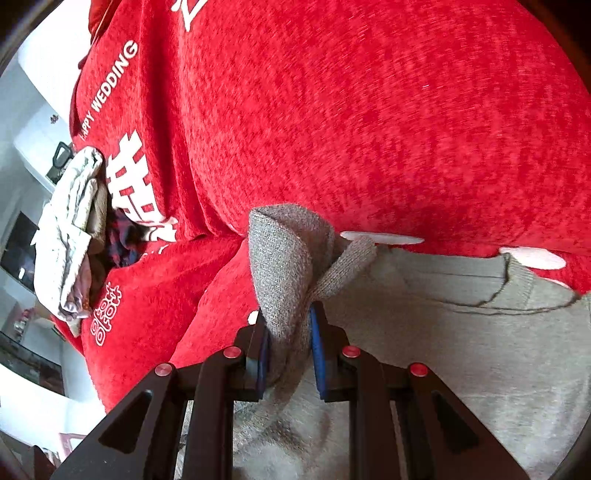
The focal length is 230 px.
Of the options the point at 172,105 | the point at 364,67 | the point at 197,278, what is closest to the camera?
the point at 364,67

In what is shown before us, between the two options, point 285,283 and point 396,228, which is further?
point 396,228

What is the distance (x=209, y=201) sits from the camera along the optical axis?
13.01 inches

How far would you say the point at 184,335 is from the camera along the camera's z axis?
308 millimetres

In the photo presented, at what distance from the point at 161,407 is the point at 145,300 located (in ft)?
1.354

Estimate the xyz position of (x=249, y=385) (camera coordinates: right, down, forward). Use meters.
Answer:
(-0.013, 0.044, 0.064)

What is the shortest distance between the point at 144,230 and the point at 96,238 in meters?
0.159

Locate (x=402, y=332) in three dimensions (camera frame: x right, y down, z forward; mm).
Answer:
(93, 67, 164)

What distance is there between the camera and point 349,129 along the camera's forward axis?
0.434ft

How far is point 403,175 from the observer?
13.8 centimetres

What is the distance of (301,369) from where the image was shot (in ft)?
0.353

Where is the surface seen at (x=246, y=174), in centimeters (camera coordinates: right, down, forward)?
(-4.3, -7.8, 21.6)

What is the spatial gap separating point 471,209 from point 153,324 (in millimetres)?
467

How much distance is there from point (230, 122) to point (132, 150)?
302mm

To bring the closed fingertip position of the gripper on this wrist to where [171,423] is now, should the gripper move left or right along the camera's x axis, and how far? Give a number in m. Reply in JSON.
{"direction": "left", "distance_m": 0.038}

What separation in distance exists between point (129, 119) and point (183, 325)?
393 millimetres

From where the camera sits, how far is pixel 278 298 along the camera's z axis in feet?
0.324

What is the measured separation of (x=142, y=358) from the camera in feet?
0.997

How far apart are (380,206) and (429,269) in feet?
0.257

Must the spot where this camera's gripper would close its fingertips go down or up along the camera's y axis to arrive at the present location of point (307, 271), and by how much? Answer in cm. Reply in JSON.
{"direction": "up", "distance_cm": 2.8}

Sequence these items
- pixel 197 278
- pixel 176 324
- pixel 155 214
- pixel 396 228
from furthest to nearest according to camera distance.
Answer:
pixel 155 214 → pixel 197 278 → pixel 176 324 → pixel 396 228

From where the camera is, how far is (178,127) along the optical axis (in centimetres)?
26.1

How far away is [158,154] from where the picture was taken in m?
0.284

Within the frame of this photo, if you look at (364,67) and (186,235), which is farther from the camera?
(186,235)

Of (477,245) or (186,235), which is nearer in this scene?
(477,245)

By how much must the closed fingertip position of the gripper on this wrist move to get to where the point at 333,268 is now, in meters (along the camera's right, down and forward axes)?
(0.025, -0.027, 0.007)

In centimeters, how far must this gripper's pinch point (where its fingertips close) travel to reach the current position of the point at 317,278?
2.6
